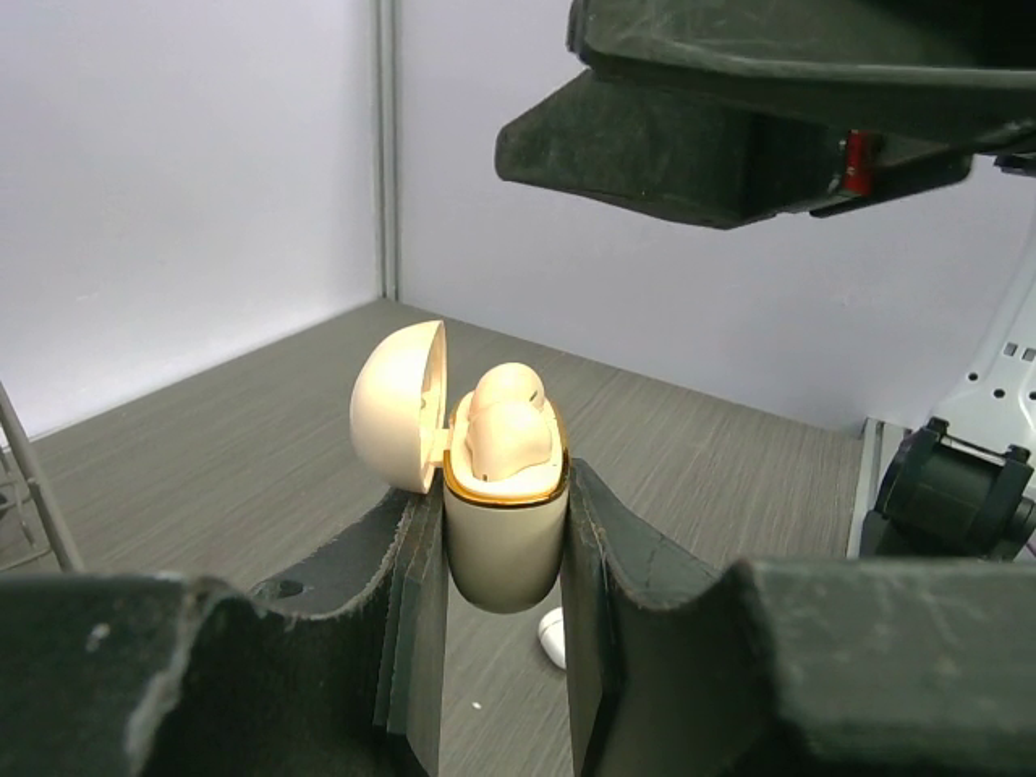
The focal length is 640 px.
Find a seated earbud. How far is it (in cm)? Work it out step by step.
Pixel: (509, 436)
Edge pixels: (471, 452), (544, 422)
Span in pixels = sqrt((544 - 471)**2 + (452 - 422)**2) = 79 px
True span ~ 1.4 cm
Distance = focal length * true span / span in pixels = 640 * 1.4 / 79 = 11.3 cm
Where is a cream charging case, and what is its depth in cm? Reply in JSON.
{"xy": [505, 525], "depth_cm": 10.4}
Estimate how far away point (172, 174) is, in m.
0.678
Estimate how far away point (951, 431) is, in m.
0.424
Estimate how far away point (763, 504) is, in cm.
59.9
